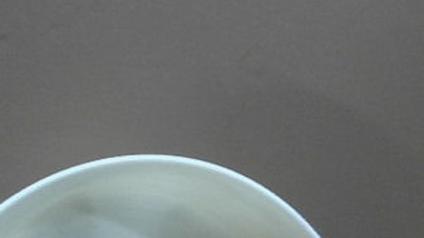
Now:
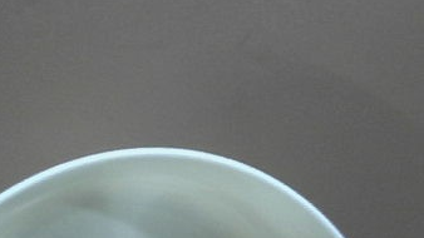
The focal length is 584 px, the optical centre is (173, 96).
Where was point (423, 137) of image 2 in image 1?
[399, 147]
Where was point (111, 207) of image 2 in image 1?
[112, 212]
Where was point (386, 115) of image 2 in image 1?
[365, 128]
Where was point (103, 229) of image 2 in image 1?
[105, 233]
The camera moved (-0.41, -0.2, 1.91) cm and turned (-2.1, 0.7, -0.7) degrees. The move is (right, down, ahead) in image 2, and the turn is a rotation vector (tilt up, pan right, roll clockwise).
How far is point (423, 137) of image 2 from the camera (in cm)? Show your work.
Match in image 1: (399, 147)
Lens distortion: small
Corrected for the turn = (399, 147) rotated by (2.1, -0.7, 0.7) degrees = (390, 128)
Shift in x = 390 - 423 = -33 px
Pixels from centre = 390 - 173 = 217 px
Depth = (focal length * move right - pixels from centre * move ahead) / shift = (584 * (-0.41) - 217 * 1.91) / (-33) = (-239.44 - 414.47) / (-33) = -653.91 / (-33) = 19.8 cm
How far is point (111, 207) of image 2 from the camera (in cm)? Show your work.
Match in image 1: (112, 212)
Lens distortion: small
Corrected for the turn = (112, 212) rotated by (2.1, -0.7, 0.7) degrees = (104, 189)
Shift in y = 189 - 207 = -18 px
Pixels from centre = 189 - 96 = 93 px
Depth = (focal length * move down - pixels from centre * move ahead) / shift = (584 * (-0.2) - 93 * 1.91) / (-18) = (-116.8 - 177.63) / (-18) = -294.43 / (-18) = 16.4 cm
